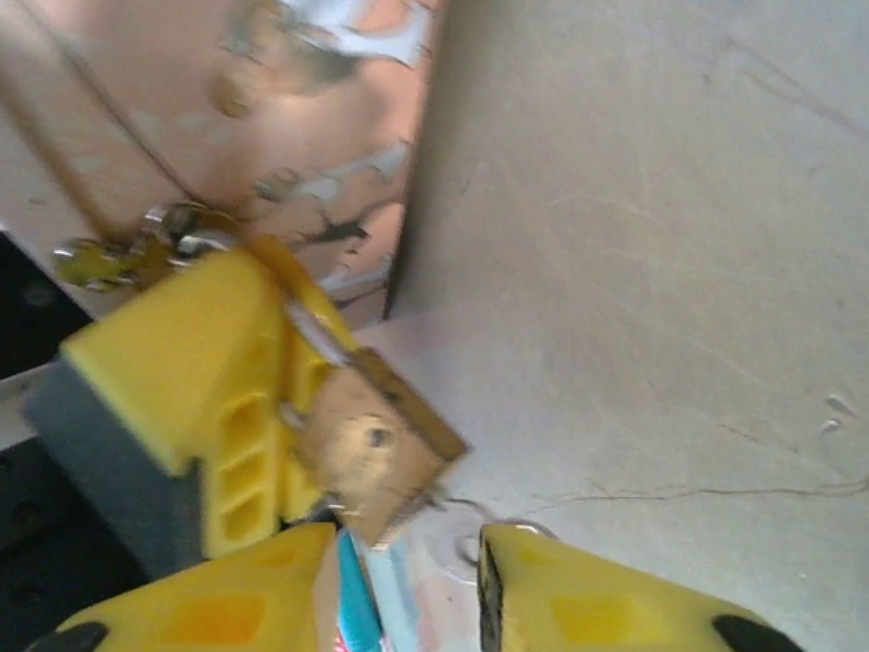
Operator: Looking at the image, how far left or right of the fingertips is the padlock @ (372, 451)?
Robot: 6 millimetres left.
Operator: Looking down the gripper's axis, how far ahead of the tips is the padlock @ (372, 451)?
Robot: 18 millimetres.
